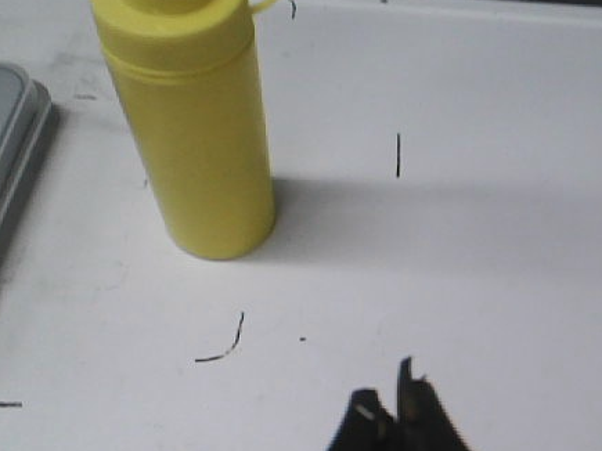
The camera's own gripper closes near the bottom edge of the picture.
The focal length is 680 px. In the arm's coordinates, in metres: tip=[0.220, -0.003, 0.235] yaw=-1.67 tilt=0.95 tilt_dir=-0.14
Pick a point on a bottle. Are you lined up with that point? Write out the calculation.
Bottle: at (193, 115)
Where the gripper would land, going straight down: below the picture
Offset right in the picture ≈ -0.080 m
Offset up in the picture ≈ 0.175 m
Picture right, in the arm's axes = (cos(yaw), sin(yaw)) = (cos(-1.67), sin(-1.67)) = (-0.099, -0.995)
Picture up, in the arm's axes = (-sin(yaw), cos(yaw)) = (0.995, -0.099)
Move = offset right × picture right + offset up × picture up = -0.080 × (-0.099, -0.995) + 0.175 × (0.995, -0.099) = (0.182, 0.062) m
Goal = tip + move = (0.220, -0.003) + (0.182, 0.062) = (0.402, 0.059) m
Distance to move = √(0.182² + 0.062²) = 0.192 m
Lined up (within 0.02 m)? 0.192 ≥ 0.02, so no
